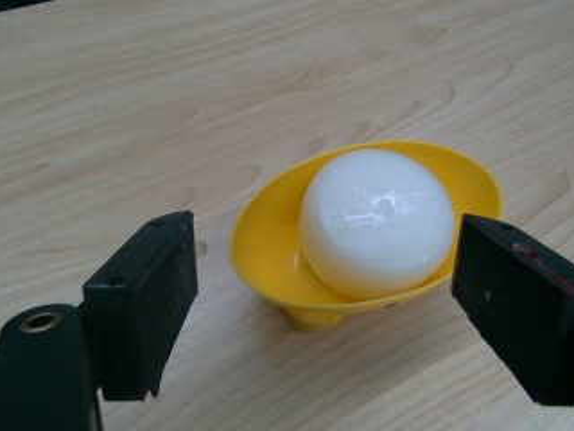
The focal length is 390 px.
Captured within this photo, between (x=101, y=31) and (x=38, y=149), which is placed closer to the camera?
(x=38, y=149)

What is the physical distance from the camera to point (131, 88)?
280 mm

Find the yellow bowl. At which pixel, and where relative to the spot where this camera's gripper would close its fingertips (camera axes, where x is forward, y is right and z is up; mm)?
(266, 246), offset (64, -19, -7)

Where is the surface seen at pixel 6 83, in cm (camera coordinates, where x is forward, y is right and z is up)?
(27.7, -20.1, 9.4)

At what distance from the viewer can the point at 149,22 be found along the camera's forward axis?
0.321 m

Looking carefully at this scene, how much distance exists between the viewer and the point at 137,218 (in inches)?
8.89

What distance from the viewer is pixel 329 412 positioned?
178 mm

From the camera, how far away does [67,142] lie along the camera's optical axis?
0.252m

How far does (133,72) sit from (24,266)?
159mm

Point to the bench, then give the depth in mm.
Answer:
(86, 108), 268 mm

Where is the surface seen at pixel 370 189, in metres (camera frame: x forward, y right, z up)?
(0.165, 0.035, 0.011)

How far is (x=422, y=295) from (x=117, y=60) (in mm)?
272

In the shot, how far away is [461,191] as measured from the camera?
19.1 centimetres

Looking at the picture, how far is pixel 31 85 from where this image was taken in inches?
10.91

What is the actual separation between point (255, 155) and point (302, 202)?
79mm

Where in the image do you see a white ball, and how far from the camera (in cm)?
(375,221), 15.7 cm

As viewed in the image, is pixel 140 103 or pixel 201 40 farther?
pixel 201 40

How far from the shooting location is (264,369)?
187 mm

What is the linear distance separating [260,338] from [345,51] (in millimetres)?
235

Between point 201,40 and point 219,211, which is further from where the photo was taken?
point 201,40
